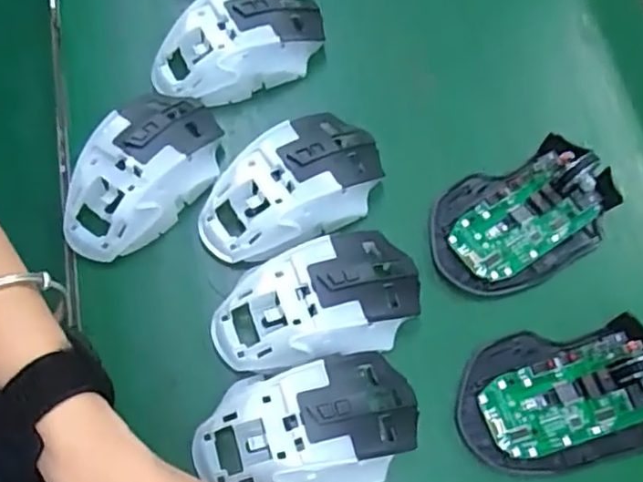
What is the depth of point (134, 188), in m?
0.368
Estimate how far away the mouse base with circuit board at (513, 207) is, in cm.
37.6
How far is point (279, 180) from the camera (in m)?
0.362
